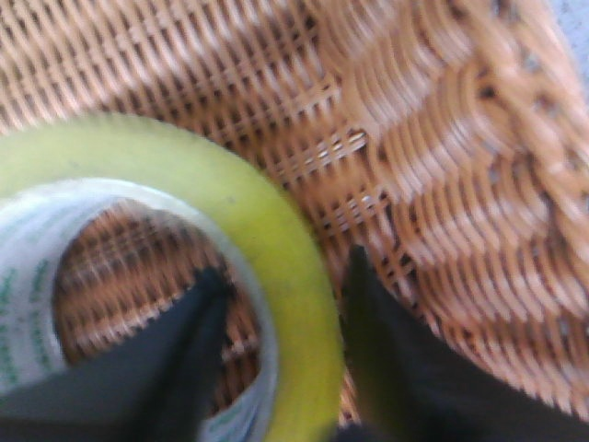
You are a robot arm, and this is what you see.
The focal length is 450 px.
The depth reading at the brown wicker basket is 5 inches.
